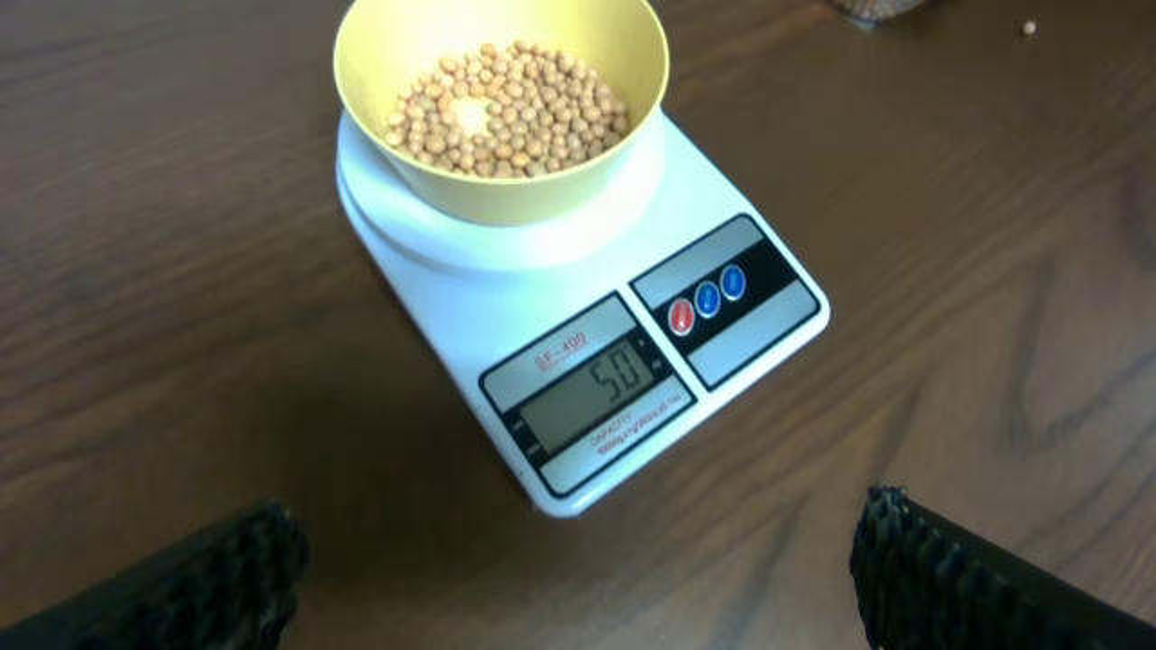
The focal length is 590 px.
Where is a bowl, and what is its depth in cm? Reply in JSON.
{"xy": [400, 35], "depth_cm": 23.0}
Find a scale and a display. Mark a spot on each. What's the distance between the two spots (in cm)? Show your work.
Scale: at (607, 315), depth ≈ 23.6 cm
Display: at (600, 387), depth ≈ 22.7 cm
Difference across the image ≈ 2.8 cm
Depth difference = 23.6 - 22.7 = 0.9 cm
Total distance = √(difference across the image² + depth difference²) = √(2.8² + 0.9²) = 2.9 cm
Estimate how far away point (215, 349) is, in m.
0.24
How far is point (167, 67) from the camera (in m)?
0.30
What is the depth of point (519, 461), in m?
0.21
